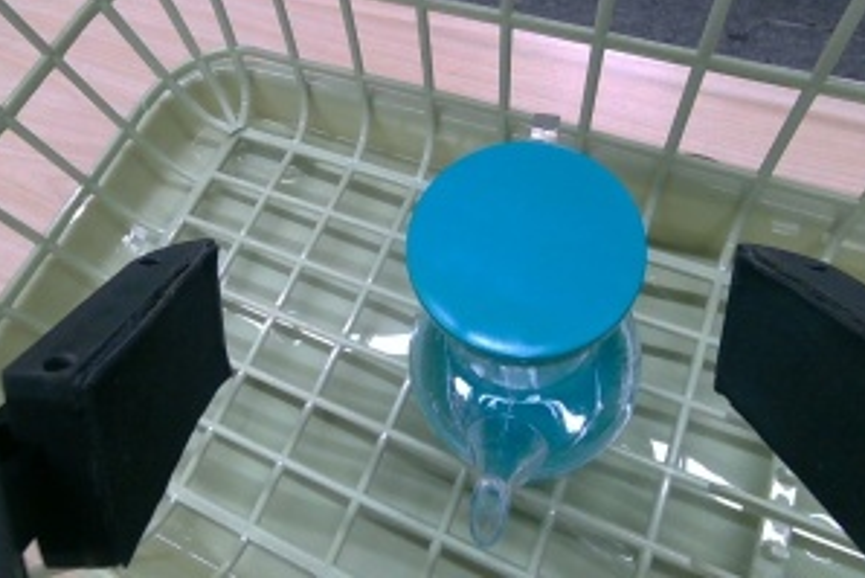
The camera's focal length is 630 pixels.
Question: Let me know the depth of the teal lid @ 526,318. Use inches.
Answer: 4.2 inches

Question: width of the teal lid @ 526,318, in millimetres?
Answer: 42 millimetres

